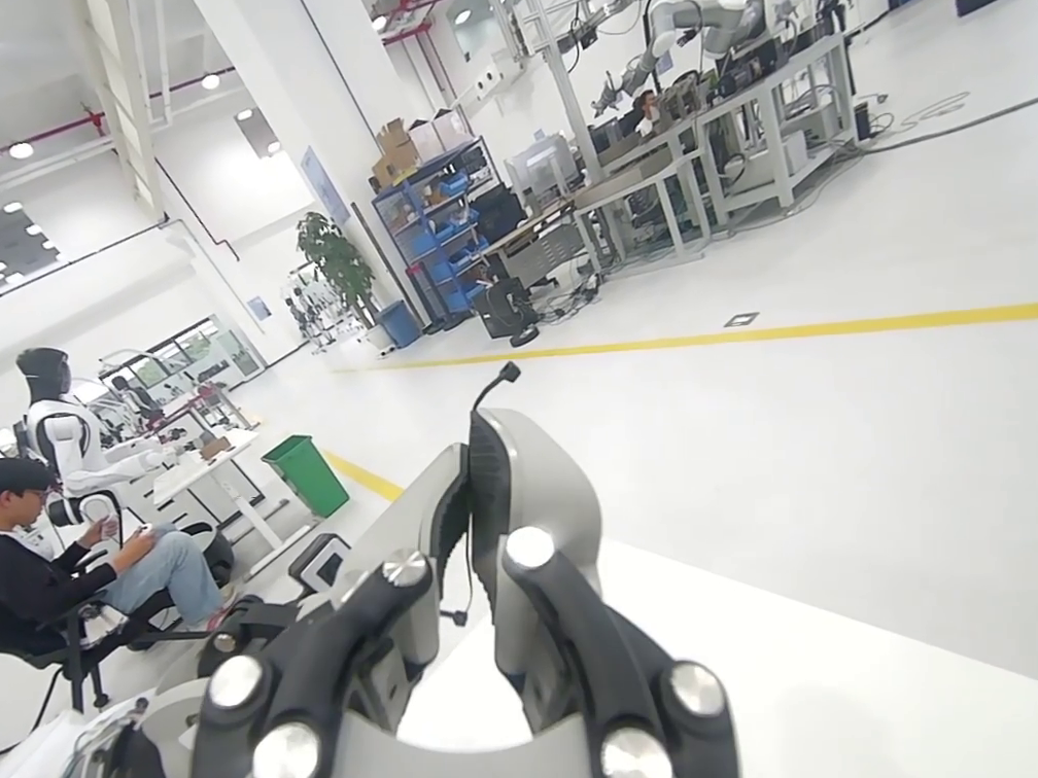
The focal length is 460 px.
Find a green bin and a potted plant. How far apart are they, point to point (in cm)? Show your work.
Green bin: at (296, 461), depth: about 251.2 cm
Potted plant: at (327, 249), depth: about 538.6 cm
Gap in the image plane: about 245.7 cm
Depth gap = 538.6 - 251.2 = 287.4 cm
Total distance = sqrt(gap in the image plane^2 + depth gap^2) = sqrt(245.7^2 + 287.4^2) = 378.1 cm
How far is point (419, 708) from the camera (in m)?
0.46
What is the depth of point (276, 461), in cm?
246.9
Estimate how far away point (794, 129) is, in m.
3.10
